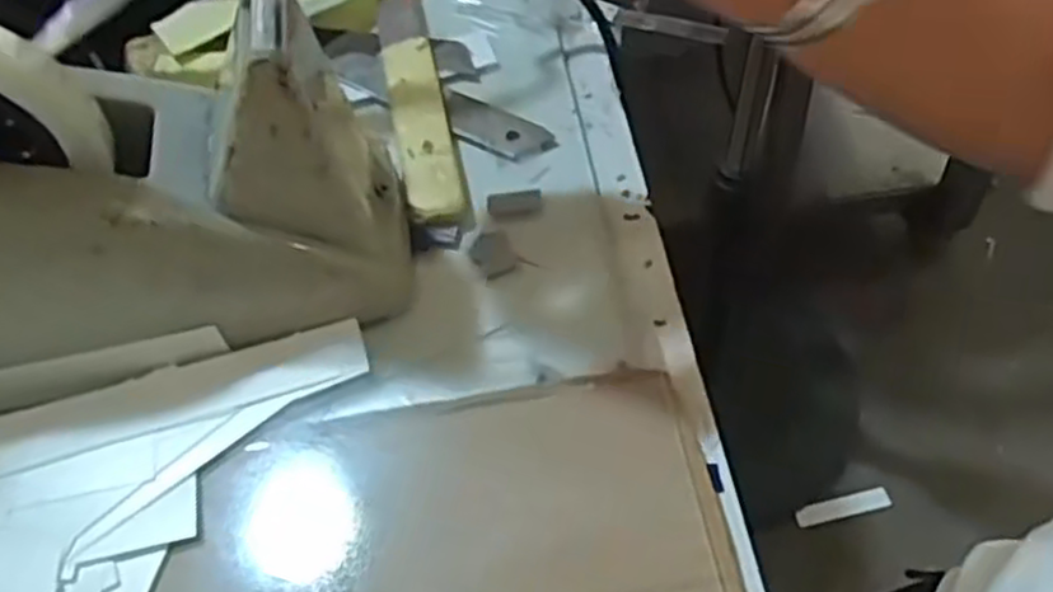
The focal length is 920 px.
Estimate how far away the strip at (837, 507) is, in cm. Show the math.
Endpoints: (795, 519), (889, 495)
Actual size ≈ 10.8 cm
Size in the image = sqrt((889 - 795)^2 + (519 - 495)^2) = 97 px
Distance from the camera = focal length * actual size / size in the image = 920 * 10.8 / 97 = 102.4 cm
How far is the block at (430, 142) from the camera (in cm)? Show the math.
Endpoints: (402, 40), (443, 224)
Actual size ≈ 7.2 cm
Size in the image = sqrt((443 - 402)^2 + (224 - 40)^2) = 189 px
Distance from the camera = focal length * actual size / size in the image = 920 * 7.2 / 189 = 35.0 cm
